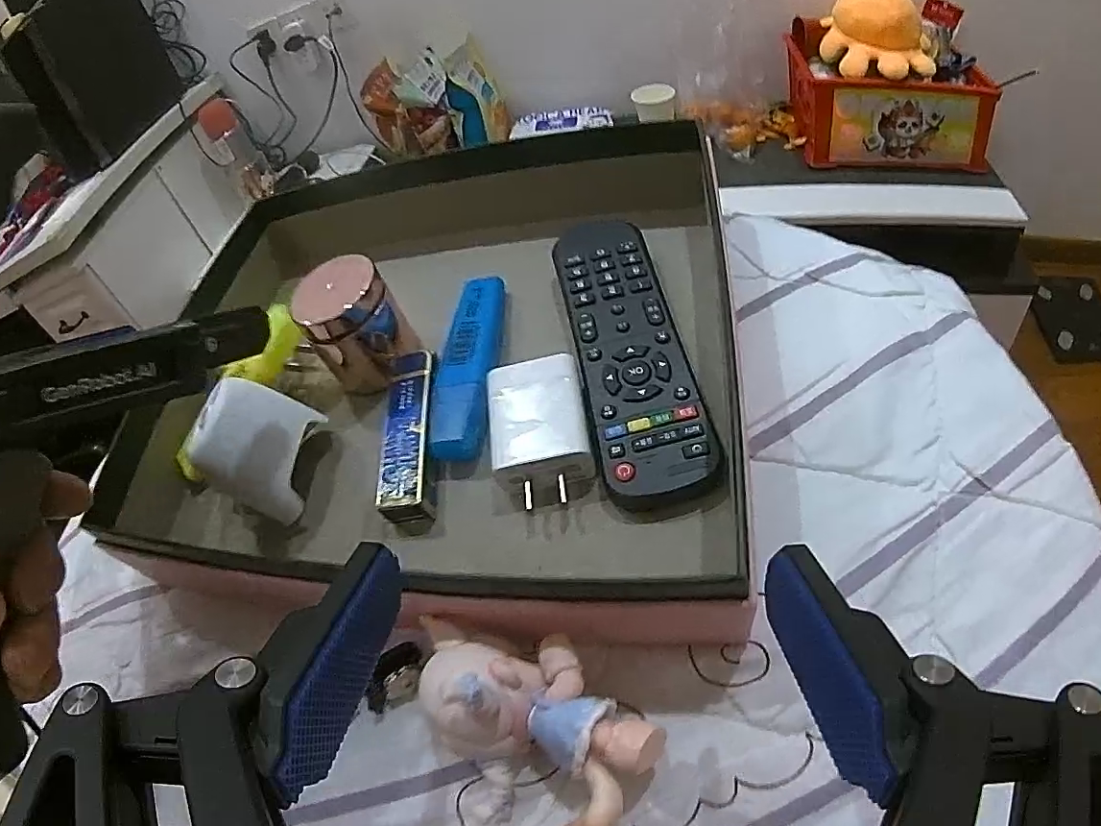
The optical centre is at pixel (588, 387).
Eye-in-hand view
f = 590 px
(1) If the camera's axes are x right, y down, z forward, what are the coordinates of the doll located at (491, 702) relative to the camera, in centimeters?
Solution: (-2.4, 8.2, 14.6)
(2) pos of the black remote control relative to cam, x right, y down, z forward, in centimeters
Solution: (2.7, 0.9, 21.9)
